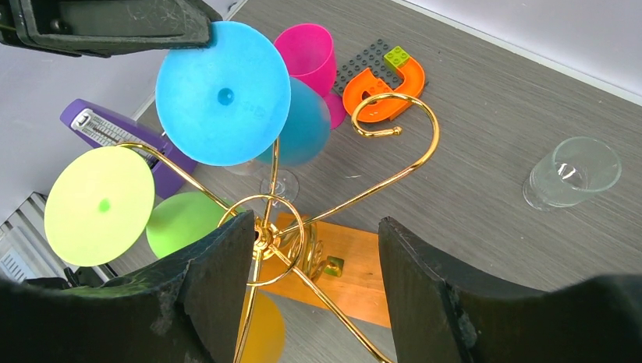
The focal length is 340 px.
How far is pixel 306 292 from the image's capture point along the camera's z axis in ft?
1.601

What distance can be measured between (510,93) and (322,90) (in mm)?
310

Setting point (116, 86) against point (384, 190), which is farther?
point (116, 86)

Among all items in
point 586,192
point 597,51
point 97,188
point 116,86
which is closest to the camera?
point 97,188

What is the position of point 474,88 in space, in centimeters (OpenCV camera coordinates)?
(25.3, -15.4, 55.5)

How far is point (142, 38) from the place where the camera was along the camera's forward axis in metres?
0.170

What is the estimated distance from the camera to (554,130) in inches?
19.96

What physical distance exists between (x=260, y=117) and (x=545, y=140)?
0.491 metres

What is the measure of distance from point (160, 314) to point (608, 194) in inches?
23.17

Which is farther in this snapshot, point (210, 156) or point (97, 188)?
point (97, 188)

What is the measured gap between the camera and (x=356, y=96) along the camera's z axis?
1.846 feet

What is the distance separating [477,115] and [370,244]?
0.886ft

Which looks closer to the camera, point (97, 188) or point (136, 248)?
point (97, 188)

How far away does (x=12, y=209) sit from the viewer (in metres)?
0.658

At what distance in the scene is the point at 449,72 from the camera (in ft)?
1.879

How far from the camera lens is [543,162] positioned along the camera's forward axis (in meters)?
0.414

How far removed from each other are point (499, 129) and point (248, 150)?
469 millimetres

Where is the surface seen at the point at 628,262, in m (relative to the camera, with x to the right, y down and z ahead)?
(0.399, 0.105, 0.434)

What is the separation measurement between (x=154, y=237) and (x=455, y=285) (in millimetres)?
264

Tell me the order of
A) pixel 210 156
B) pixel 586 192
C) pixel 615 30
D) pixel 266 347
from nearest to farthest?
pixel 210 156 < pixel 266 347 < pixel 586 192 < pixel 615 30

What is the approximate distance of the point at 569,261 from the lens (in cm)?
44.7

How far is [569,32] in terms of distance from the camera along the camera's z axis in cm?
50.2

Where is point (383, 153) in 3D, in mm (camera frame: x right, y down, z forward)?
(101, -46, 550)
